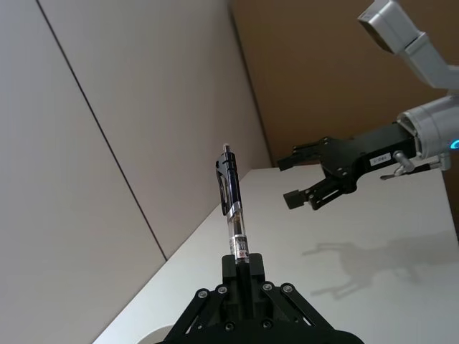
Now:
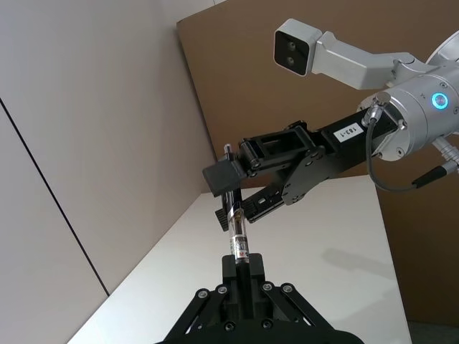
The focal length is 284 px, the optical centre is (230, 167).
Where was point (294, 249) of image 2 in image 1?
[347, 230]
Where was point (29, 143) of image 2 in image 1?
[100, 116]
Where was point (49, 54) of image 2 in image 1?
[116, 32]
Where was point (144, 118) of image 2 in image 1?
[199, 94]
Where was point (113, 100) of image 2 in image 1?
[171, 76]
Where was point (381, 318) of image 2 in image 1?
[445, 308]
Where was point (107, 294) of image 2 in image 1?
[165, 259]
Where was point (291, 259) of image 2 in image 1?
[344, 239]
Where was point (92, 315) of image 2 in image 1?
[151, 276]
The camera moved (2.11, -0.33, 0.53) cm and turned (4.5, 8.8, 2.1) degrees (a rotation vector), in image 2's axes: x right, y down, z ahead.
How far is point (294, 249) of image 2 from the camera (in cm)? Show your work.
Same point in image 1: (347, 230)
Lens distortion: small
With the camera's turn undone = (347, 230) rotated by (-4.5, -8.8, -2.1) degrees = (303, 247)
Shift in x = 303 - 294 = 9 px, too small to triangulate
Estimated depth ≈ 54.9 cm
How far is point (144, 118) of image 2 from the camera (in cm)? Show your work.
Same point in image 1: (199, 94)
Lens distortion: small
With the camera's turn undone = (199, 94) rotated by (-4.5, -8.8, -2.1) degrees = (152, 118)
Shift in x = 152 - 144 = 8 px, too small to triangulate
Estimated depth ≈ 71.1 cm
